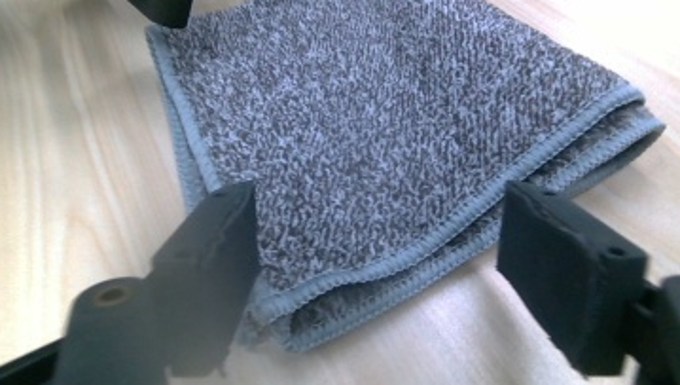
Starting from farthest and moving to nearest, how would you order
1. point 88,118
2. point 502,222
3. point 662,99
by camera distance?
1. point 88,118
2. point 662,99
3. point 502,222

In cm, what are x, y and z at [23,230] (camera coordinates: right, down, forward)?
(-11.6, 1.4, 15.1)

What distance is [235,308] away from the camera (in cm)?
7.9

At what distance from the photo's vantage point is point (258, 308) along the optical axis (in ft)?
0.292

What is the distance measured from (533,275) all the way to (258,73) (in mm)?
120

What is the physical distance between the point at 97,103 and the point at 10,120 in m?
0.041

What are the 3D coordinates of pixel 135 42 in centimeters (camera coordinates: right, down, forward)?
(-10.6, -7.7, 21.1)

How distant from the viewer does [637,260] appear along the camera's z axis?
0.063 meters

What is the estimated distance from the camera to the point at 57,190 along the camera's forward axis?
160mm

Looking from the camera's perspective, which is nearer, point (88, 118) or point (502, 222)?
point (502, 222)

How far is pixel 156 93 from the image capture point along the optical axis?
7.29 inches

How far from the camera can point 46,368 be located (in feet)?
0.190

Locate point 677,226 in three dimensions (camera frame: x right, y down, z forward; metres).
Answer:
(0.101, 0.010, 0.121)

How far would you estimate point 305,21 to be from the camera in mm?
172

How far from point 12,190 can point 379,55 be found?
0.153 m

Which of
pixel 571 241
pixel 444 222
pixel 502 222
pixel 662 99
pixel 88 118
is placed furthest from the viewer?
pixel 88 118

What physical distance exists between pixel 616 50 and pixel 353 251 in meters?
0.143

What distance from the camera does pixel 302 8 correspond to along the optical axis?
0.581ft

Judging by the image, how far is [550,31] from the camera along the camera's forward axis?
17.7 centimetres

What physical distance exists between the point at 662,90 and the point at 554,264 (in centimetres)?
12.2

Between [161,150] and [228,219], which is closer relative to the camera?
[228,219]

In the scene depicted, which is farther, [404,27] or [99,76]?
[99,76]

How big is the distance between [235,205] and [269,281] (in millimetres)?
19
